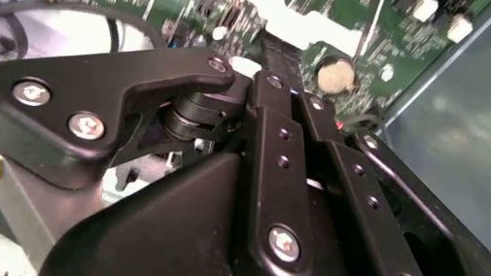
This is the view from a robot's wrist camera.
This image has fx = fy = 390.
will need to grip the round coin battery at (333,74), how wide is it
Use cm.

2.2 centimeters

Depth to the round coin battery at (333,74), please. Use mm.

202 millimeters

